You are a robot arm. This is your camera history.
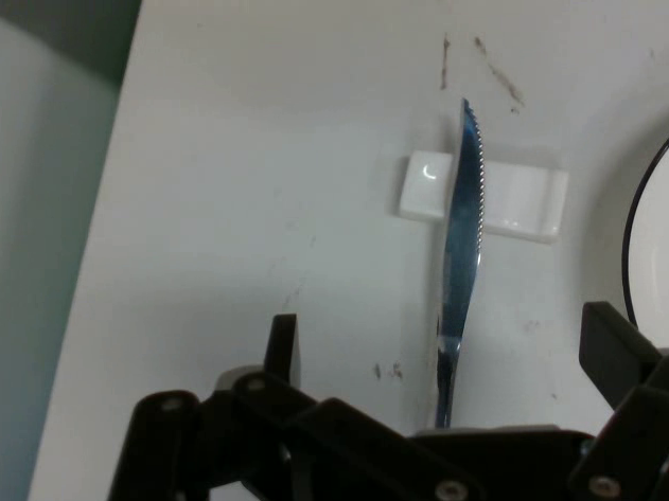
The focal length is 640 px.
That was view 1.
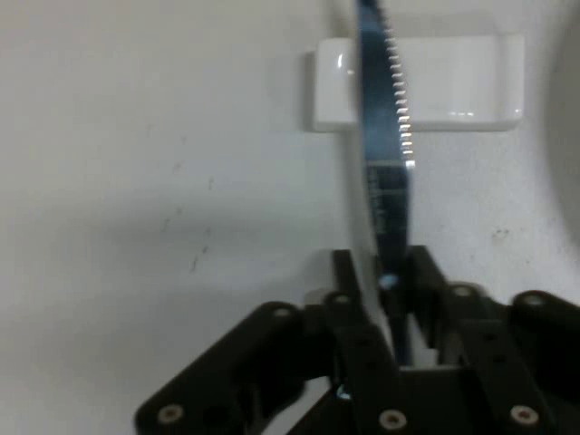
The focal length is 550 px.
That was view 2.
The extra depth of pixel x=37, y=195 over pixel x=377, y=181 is 4.8 centimetres.
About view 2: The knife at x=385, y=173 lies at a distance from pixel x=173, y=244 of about 9.2 centimetres.
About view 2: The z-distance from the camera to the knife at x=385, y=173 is 18.3 centimetres.
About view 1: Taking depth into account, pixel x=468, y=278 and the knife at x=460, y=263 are 0.8 centimetres apart.
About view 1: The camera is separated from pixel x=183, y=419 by 12.1 centimetres.
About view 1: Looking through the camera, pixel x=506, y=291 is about 29.9 centimetres away.
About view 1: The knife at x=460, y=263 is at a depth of 30.0 centimetres.
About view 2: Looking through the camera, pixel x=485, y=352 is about 11.2 centimetres away.
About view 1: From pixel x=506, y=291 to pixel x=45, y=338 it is 37.2 centimetres.
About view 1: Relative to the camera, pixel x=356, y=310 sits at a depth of 31.5 centimetres.
